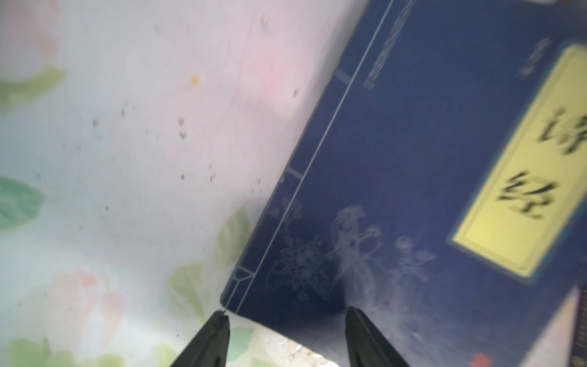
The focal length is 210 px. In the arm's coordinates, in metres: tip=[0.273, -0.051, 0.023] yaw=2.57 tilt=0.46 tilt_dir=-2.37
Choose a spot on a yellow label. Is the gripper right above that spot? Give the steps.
Yellow label: at (530, 196)
Going straight down, the gripper lands at: (284, 300)
Gap right in the picture ≈ 0.111 m
Gap up in the picture ≈ 0.050 m
Picture right, in the arm's axes = (cos(yaw), sin(yaw)) = (cos(2.57), sin(2.57)) = (-0.841, 0.541)
Picture up, in the arm's axes = (-sin(yaw), cos(yaw)) = (-0.541, -0.841)
Move = gap right * picture right + gap up * picture up = 0.111 * (-0.841, 0.541) + 0.050 * (-0.541, -0.841) = (-0.120, 0.018) m
New position = tip + move = (0.273, -0.051) + (-0.120, 0.018) = (0.153, -0.033) m
Length of the move = sqrt((-0.120)^2 + 0.018^2) = 0.121 m
Lined up (within 0.02 m)? 0.121 >= 0.02, so no
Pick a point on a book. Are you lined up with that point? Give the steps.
Book: at (422, 222)
Going straight down, the gripper lands at: (284, 300)
Gap right in the picture ≈ 0.066 m
Gap up in the picture ≈ 0.039 m
Picture right, in the arm's axes = (cos(yaw), sin(yaw)) = (cos(2.57), sin(2.57)) = (-0.841, 0.541)
Picture up, in the arm's axes = (-sin(yaw), cos(yaw)) = (-0.541, -0.841)
Move = gap right * picture right + gap up * picture up = 0.066 * (-0.841, 0.541) + 0.039 * (-0.541, -0.841) = (-0.077, 0.003) m
New position = tip + move = (0.273, -0.051) + (-0.077, 0.003) = (0.196, -0.048) m
Length of the move = sqrt((-0.077)^2 + 0.003^2) = 0.077 m
Lined up (within 0.02 m)? 0.077 >= 0.02, so no
